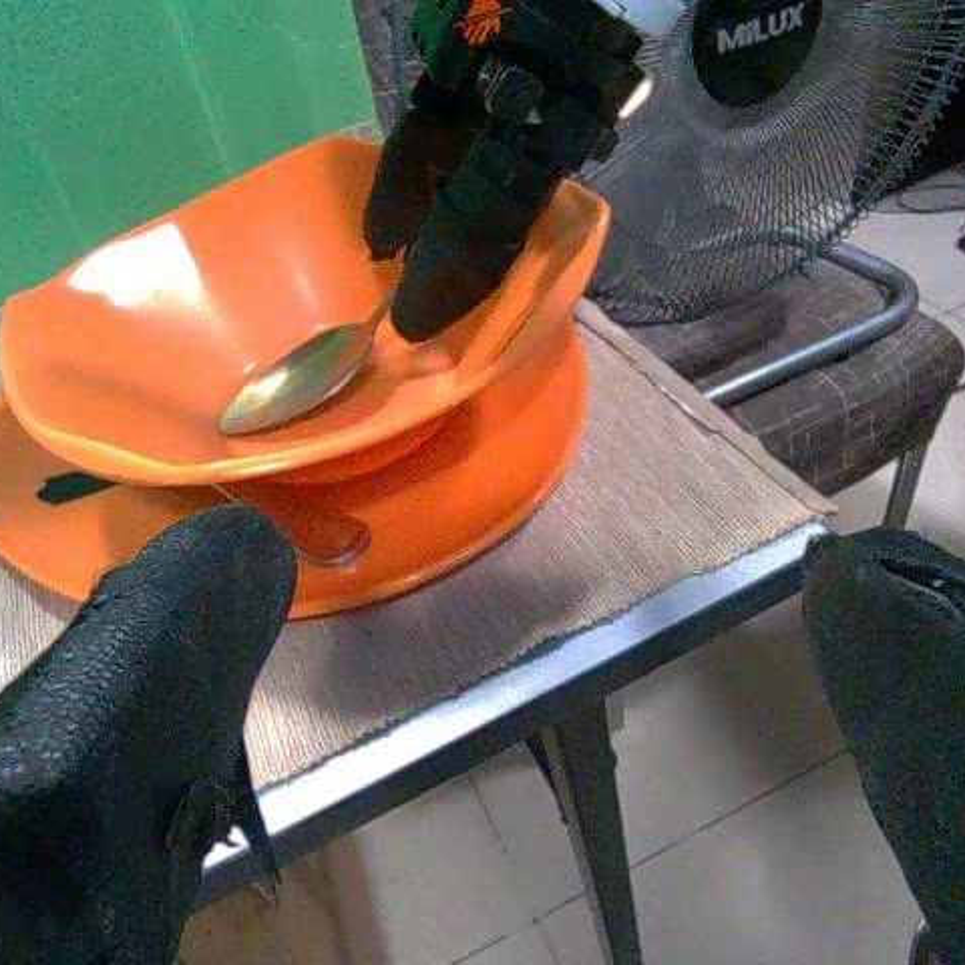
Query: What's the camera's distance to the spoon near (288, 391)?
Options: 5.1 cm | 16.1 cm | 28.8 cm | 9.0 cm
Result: 28.8 cm
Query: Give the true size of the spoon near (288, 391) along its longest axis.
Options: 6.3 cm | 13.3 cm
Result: 6.3 cm
